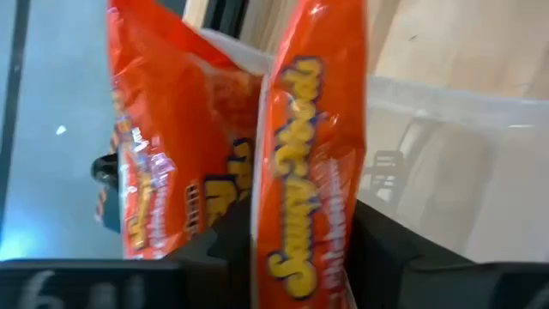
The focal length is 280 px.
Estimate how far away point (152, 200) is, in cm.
9.4
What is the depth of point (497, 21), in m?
0.16
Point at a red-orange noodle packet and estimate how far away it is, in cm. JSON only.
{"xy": [310, 163], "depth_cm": 6.6}
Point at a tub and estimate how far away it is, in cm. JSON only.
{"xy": [454, 147], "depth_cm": 17.3}
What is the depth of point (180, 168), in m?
0.09
